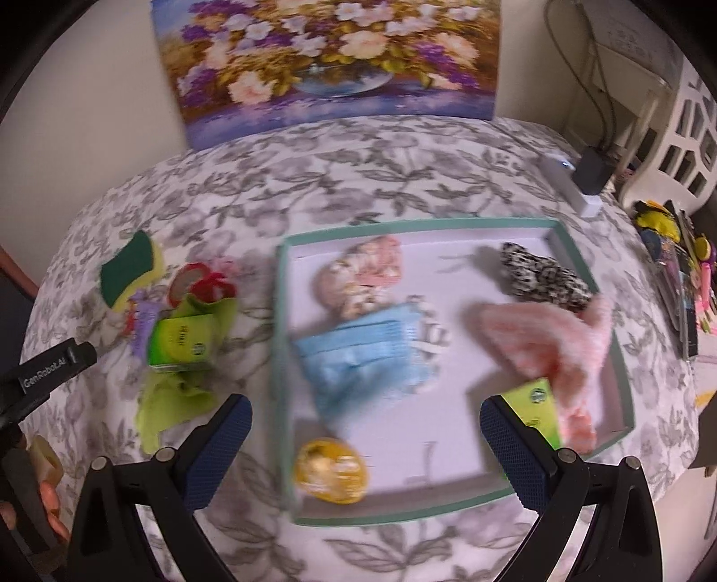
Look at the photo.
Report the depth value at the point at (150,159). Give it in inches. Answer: Close to 16.6 inches.
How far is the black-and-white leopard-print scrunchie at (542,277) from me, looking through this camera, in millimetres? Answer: Approximately 210 millimetres.
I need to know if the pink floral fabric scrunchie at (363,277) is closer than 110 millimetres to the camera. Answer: No.
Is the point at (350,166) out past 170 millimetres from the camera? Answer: Yes.
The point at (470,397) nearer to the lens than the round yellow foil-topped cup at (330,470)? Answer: No.
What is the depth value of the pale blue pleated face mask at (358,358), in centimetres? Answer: Close to 17.2 centimetres.
